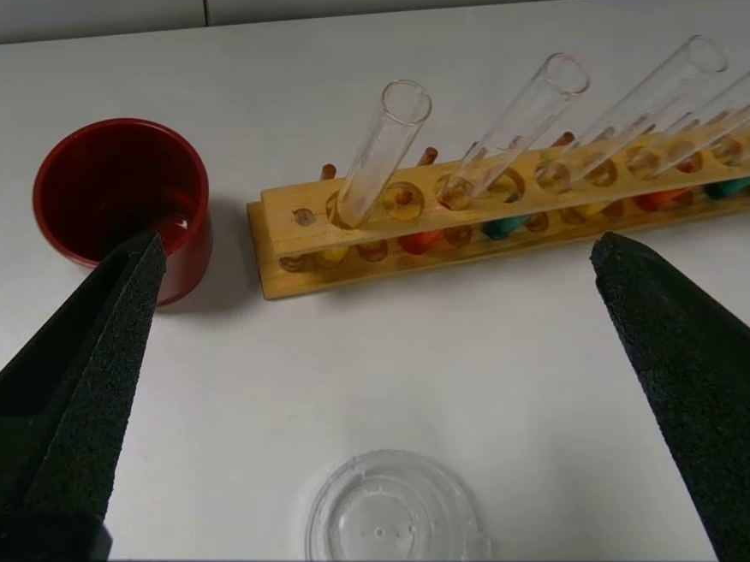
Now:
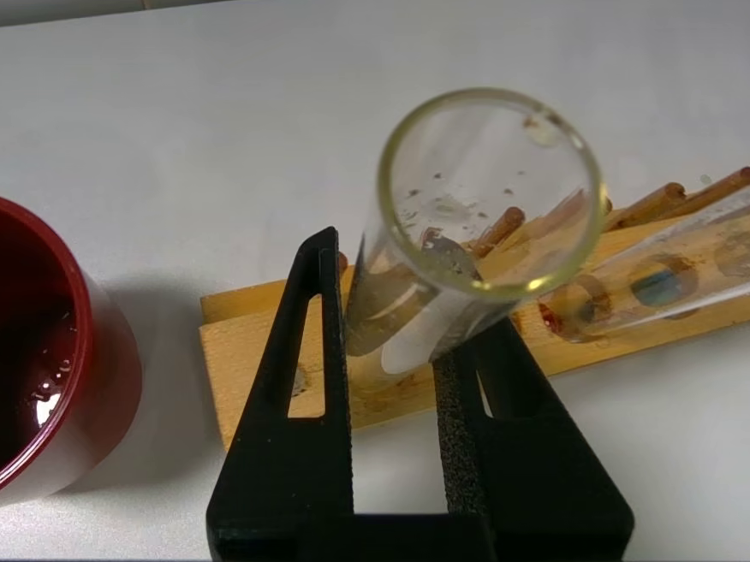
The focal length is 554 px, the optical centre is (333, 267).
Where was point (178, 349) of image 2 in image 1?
[230, 236]
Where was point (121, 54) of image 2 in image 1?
[194, 56]
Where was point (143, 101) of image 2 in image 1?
[208, 86]
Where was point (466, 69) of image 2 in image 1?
[419, 75]
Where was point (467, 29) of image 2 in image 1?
[421, 48]
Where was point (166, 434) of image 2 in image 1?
[223, 284]
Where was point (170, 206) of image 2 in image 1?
[226, 152]
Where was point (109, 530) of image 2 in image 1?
[189, 335]
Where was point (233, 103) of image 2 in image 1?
[266, 90]
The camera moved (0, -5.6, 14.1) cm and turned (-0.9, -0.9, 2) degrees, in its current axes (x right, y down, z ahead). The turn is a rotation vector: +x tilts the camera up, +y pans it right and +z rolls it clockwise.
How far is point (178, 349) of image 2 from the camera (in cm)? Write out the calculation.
Match in image 1: (230, 236)
Lens distortion: small
With the camera's turn undone = (230, 236) rotated by (0.9, 0.9, -2) degrees = (238, 231)
Shift in y = 231 − 349 = -118 px
Pixels from centre = 231 − 267 = -36 px
Depth = (focal length × move down − pixels from centre × move ahead) ÷ shift = (554 × (-5.6) − (-36) × 14.1) ÷ (-118) = (-3102.4 − (-507.6)) ÷ (-118) = -2594.8 ÷ (-118) = 22.0 cm
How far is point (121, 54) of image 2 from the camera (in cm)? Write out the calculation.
Match in image 1: (194, 56)
Lens distortion: small
With the camera's turn undone = (194, 56) rotated by (0.9, 0.9, -2) degrees = (195, 52)
Shift in x = 195 − 121 = 74 px
Pixels from centre = 195 − 333 = -138 px
Depth = (focal length × move right − pixels from centre × move ahead) ÷ shift = (554 × 0 − (-138) × 14.1) ÷ 74 = (0 − (-1945.8)) ÷ 74 = 1945.8 ÷ 74 = 26.3 cm
